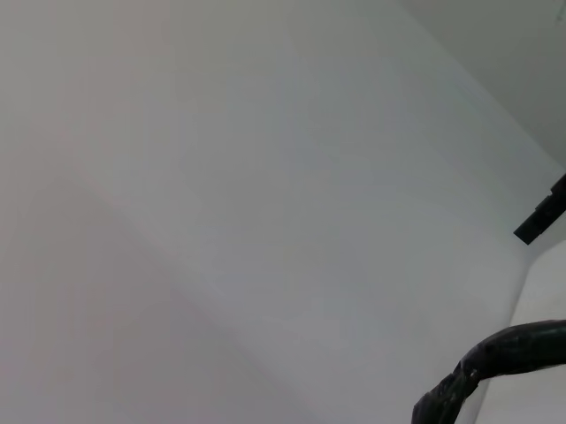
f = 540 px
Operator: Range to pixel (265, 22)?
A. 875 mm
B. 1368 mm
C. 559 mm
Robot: C
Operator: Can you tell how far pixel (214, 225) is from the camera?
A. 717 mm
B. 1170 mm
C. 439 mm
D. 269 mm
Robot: C
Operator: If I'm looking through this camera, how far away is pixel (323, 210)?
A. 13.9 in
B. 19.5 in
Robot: B
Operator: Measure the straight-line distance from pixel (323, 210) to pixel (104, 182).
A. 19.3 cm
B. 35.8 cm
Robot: A
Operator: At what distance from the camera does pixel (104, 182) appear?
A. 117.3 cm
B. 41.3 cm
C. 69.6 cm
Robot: B
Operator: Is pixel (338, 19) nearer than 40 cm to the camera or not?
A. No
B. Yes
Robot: A
